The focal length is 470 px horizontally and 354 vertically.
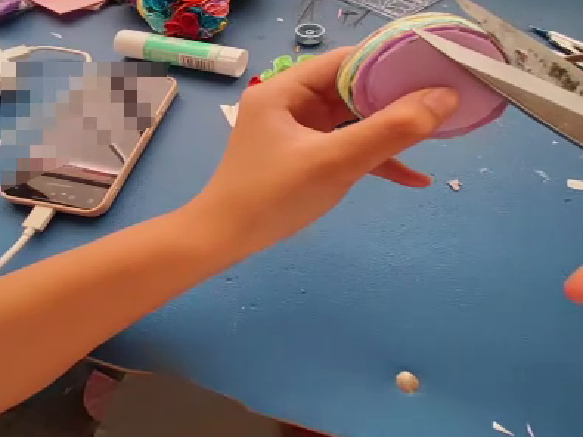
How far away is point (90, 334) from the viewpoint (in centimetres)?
22.0

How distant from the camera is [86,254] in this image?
0.196 metres

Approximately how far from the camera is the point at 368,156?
0.151 meters

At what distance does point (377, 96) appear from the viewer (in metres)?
0.152

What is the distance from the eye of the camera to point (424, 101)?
0.480 ft

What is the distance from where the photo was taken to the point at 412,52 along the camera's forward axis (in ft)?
0.462

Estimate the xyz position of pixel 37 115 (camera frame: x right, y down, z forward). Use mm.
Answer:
(-200, -105, 335)

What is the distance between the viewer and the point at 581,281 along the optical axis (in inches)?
7.83

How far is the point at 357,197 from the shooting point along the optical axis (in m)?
0.310

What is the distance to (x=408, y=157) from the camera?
326 millimetres
